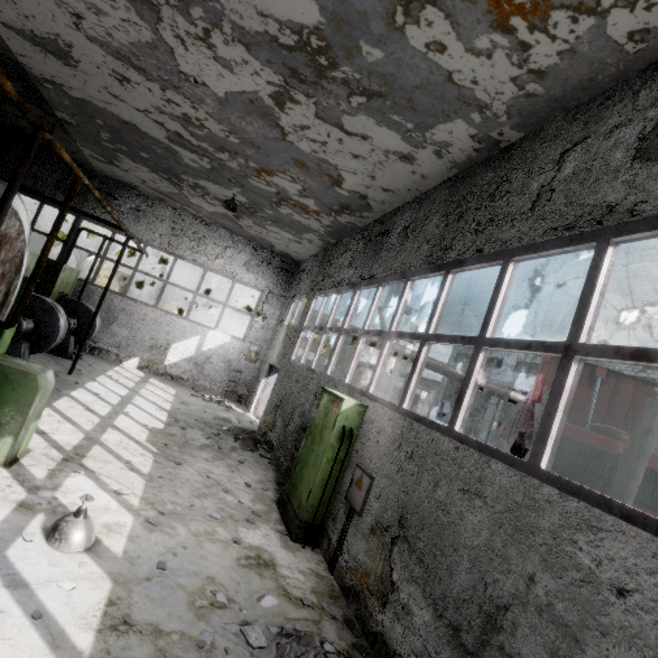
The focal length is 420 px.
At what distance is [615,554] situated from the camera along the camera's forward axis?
9.80ft

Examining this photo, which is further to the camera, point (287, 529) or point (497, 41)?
point (287, 529)

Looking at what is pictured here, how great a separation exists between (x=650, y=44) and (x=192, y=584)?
743cm

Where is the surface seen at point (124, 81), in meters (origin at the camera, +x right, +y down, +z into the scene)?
(-4.24, -5.13, 8.38)

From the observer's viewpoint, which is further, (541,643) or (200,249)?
(200,249)

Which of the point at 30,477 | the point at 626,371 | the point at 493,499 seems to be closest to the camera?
the point at 493,499

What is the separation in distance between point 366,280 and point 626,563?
7.57 m

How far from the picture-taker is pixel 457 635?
3924 mm

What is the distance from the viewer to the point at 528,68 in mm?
4826

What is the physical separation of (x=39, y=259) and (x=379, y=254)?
21.9 feet

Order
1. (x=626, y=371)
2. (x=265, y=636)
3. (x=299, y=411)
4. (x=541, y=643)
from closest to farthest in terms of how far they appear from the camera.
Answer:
(x=541, y=643), (x=265, y=636), (x=299, y=411), (x=626, y=371)

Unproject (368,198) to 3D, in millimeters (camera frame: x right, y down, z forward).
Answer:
(903, -3087, 9796)

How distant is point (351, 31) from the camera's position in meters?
5.17

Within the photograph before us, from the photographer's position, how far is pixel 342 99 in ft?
21.5

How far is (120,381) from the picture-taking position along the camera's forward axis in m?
13.8

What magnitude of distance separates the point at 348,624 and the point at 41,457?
202 inches

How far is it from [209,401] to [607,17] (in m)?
15.2

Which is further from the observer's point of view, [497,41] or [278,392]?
[278,392]

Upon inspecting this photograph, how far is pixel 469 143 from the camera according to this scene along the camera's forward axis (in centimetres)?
653

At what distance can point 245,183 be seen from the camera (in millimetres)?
11631

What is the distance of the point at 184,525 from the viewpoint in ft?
19.9

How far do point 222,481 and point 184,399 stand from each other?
281 inches

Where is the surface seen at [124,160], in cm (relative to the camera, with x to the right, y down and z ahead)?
(-686, -564, 1361)
